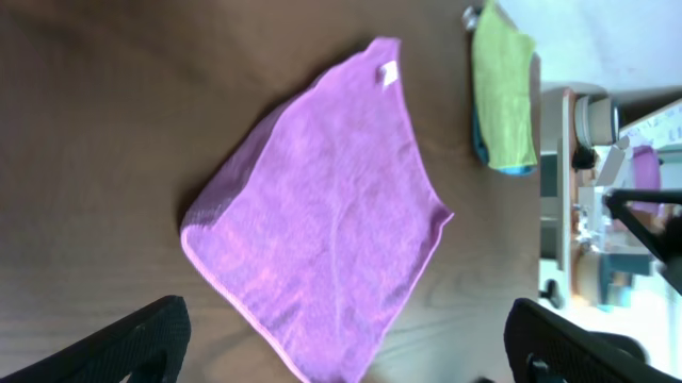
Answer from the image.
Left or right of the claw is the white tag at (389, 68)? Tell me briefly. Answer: It's right for the white tag at (389, 68).
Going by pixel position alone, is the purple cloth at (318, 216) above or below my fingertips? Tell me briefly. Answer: The purple cloth at (318, 216) appears above the fingertips in the shot.
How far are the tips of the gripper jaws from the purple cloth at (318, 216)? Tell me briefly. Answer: 25 cm, roughly.
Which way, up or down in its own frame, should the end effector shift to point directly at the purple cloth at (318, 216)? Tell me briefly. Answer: Shift down.
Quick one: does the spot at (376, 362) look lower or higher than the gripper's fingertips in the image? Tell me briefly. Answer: The spot at (376, 362) is lower in the image.
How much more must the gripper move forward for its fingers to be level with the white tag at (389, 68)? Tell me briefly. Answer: The white tag at (389, 68): 37 cm.
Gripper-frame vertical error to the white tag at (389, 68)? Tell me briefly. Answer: You need 2 cm up.
